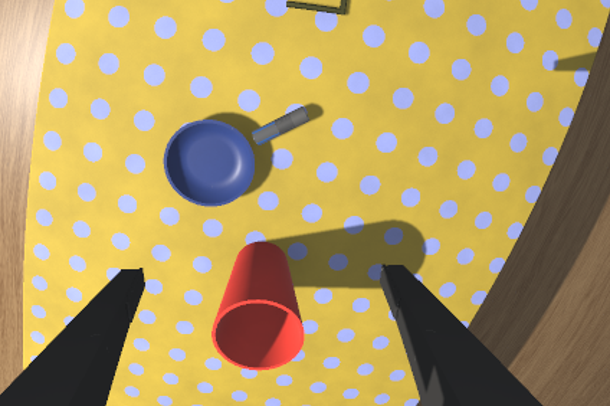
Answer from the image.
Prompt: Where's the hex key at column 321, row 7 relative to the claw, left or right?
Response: right

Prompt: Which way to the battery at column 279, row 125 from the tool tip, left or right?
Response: right

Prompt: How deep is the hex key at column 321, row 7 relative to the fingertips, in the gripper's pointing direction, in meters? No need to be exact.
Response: around 0.26 meters

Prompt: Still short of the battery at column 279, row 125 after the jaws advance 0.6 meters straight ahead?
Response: nope

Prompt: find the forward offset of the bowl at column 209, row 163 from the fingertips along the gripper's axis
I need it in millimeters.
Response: around 262 millimeters

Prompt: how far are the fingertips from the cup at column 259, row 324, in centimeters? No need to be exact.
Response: around 27 centimeters

